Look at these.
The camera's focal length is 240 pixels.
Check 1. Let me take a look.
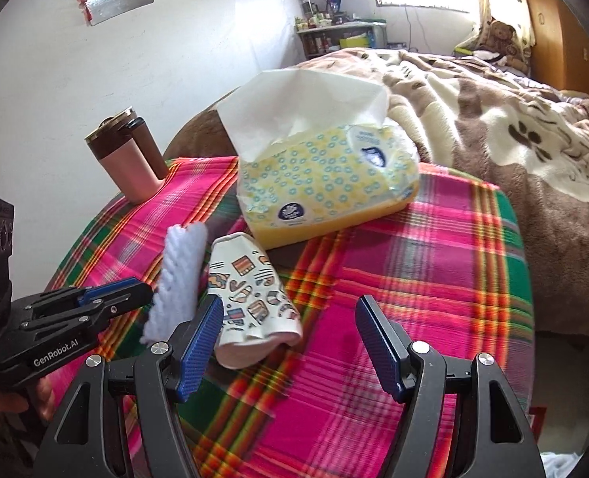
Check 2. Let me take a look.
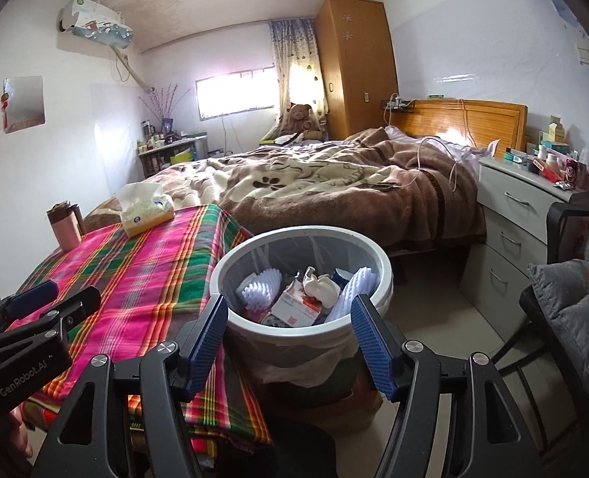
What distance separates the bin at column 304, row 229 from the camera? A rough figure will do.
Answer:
421 mm
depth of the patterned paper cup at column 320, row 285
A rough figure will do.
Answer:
306 mm
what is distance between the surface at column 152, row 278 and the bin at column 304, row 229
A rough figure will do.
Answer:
266 mm
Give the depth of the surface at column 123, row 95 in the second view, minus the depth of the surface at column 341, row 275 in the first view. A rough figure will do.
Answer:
1601 mm
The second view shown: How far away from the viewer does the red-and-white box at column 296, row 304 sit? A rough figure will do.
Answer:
282 mm
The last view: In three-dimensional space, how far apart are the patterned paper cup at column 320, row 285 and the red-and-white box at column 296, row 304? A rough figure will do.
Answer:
43 mm
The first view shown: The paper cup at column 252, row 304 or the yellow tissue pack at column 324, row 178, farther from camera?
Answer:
the yellow tissue pack
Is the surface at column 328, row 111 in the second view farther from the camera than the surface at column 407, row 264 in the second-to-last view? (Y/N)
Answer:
Y
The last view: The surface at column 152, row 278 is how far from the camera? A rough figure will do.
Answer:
332 mm
